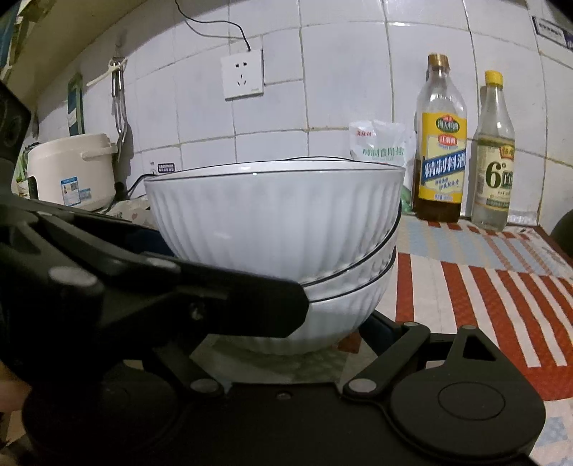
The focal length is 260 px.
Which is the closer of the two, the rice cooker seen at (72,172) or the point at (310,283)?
the point at (310,283)
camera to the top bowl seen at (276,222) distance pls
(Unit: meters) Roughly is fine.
0.07 meters
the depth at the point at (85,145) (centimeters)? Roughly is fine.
49 centimeters
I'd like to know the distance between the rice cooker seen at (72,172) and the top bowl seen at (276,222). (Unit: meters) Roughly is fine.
0.66 meters
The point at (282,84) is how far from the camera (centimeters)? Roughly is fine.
42 centimeters
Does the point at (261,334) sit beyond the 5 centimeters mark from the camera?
yes
